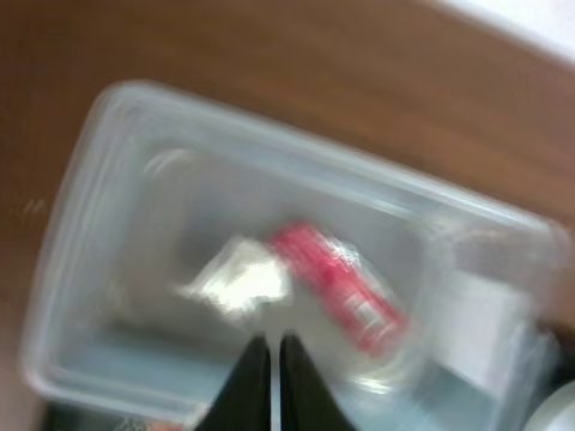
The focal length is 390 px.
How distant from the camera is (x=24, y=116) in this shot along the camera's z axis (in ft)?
0.96

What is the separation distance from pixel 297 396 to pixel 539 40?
17.78 inches

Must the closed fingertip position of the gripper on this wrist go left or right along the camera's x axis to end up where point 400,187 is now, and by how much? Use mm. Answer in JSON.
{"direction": "right", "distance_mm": 106}

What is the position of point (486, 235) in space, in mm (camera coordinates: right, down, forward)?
(192, 19, 378)

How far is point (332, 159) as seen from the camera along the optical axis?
0.34 m

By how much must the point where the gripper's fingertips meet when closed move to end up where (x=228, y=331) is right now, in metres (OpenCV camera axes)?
(-0.047, 0.064, 0.233)

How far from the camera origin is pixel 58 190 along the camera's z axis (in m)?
0.30

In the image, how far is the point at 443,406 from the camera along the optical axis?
0.37 m

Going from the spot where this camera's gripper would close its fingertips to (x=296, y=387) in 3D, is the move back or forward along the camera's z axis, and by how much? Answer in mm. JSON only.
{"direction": "back", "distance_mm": 29}

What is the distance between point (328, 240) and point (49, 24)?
28.3 cm

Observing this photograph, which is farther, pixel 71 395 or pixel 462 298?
pixel 462 298

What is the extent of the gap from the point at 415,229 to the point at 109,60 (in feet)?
0.98

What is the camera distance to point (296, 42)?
0.34 metres

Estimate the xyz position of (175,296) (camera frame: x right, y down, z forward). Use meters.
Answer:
(-0.093, 0.067, 0.319)

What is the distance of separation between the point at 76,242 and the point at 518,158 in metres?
0.41

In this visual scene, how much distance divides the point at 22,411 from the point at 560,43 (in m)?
0.59

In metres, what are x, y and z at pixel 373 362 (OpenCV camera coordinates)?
(0.078, 0.134, 0.356)

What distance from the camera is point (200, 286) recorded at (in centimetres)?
32.3

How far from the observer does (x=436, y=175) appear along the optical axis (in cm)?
36.5

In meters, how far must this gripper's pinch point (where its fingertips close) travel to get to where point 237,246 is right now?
0.24

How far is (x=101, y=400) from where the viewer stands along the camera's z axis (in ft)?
1.00

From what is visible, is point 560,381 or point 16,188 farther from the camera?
point 560,381

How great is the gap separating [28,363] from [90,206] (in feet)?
0.43

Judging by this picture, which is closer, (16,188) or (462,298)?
(16,188)

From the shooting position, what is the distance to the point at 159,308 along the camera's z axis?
317 millimetres
